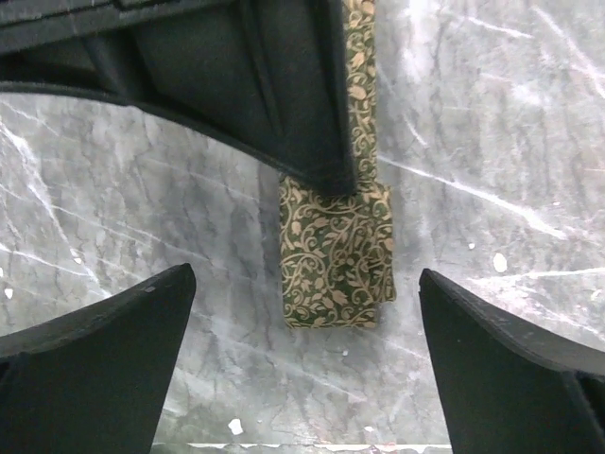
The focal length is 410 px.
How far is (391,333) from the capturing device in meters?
0.185

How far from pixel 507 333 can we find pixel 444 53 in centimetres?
14.6

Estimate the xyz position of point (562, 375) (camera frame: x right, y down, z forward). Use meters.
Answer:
(0.040, 0.023, 0.060)

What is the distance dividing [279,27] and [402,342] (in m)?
0.140

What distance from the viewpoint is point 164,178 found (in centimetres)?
19.2

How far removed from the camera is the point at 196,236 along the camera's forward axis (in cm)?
19.0

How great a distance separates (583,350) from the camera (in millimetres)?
77

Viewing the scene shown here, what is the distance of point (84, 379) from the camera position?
0.085m

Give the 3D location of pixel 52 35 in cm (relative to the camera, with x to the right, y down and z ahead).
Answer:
(-5.9, -4.5, 9.9)

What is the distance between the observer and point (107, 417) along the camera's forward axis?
0.094 m

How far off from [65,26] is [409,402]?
0.186 m

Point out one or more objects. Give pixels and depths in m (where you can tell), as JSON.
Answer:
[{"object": "tie", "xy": [337, 255]}, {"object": "grey marbled table", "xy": [564, 142], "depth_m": 0.183}]

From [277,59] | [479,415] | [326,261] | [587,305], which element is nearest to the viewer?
[479,415]

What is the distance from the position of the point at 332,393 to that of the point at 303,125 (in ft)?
0.401

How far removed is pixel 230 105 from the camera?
126 mm

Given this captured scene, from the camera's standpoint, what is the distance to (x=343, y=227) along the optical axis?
6.21 inches

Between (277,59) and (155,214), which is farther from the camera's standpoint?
(155,214)
